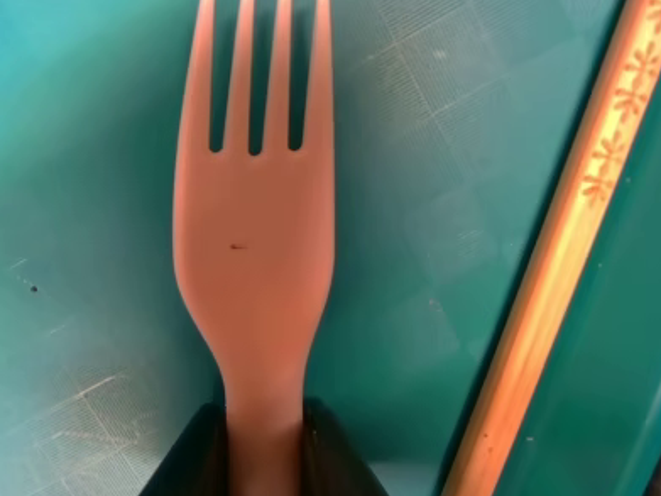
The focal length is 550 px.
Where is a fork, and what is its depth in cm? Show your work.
Location: (254, 200)
Edges: (174, 258), (333, 258)
Size in pixels = 333 − 174 = 159 px
Real size ≈ 2.5 cm
Distance = focal length × real size / size in pixels = 550 × 2.5 / 159 = 8.6 cm
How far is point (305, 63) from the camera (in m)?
0.09
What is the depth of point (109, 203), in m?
0.09
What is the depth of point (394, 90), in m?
0.09
